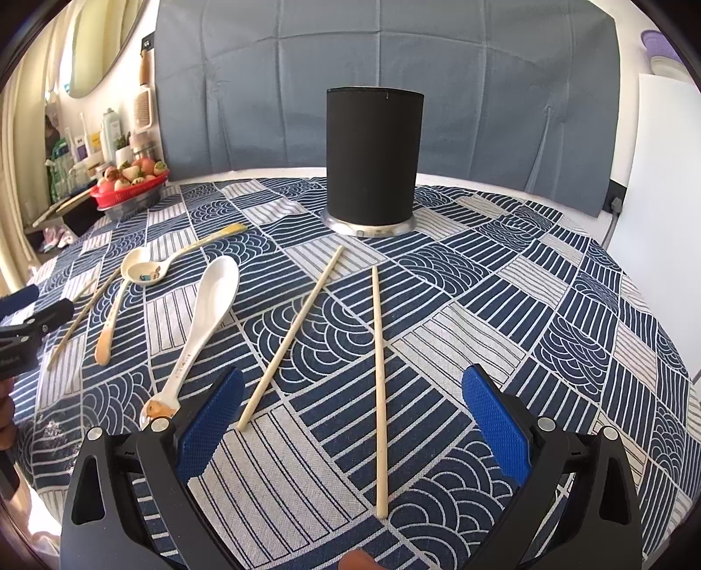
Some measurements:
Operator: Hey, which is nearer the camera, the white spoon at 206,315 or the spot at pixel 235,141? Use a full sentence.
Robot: Comparing the white spoon at 206,315 and the spot at pixel 235,141, the smaller distance from the camera belongs to the white spoon at 206,315.
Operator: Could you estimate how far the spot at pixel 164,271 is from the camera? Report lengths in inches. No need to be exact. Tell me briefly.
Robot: The spot at pixel 164,271 sits 9 inches from the camera.
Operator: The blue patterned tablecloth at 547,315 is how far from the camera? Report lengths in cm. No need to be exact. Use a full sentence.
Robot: The camera is separated from the blue patterned tablecloth at 547,315 by 19 centimetres.
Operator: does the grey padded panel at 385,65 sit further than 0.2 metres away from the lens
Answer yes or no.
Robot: Yes.
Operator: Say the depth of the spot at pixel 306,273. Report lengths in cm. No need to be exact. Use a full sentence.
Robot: The spot at pixel 306,273 lies at roughly 23 centimetres from the camera.
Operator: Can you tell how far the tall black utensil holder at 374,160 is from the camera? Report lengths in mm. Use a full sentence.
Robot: Along the camera's viewing axis, the tall black utensil holder at 374,160 is 243 millimetres out.
